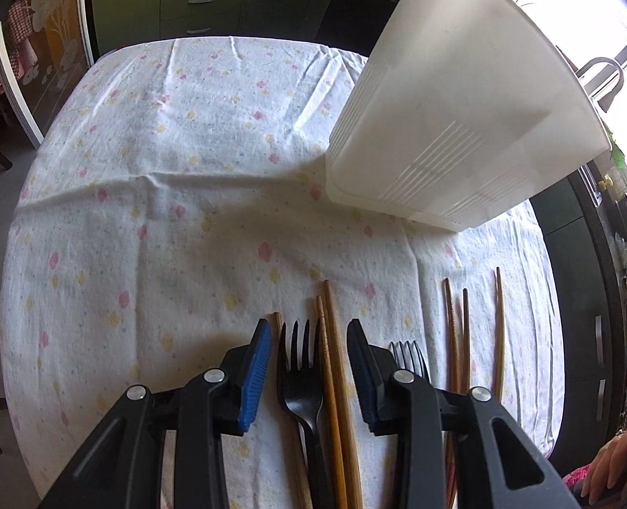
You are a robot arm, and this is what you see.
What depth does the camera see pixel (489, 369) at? The distance between the camera and pixel (489, 369) comes out to 17.1 centimetres.
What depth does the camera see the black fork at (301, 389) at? The distance between the camera and the black fork at (301, 389) comes out to 12.5 centimetres.
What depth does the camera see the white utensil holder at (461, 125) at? The distance between the camera and the white utensil holder at (461, 125) comes out to 9.4 centimetres.
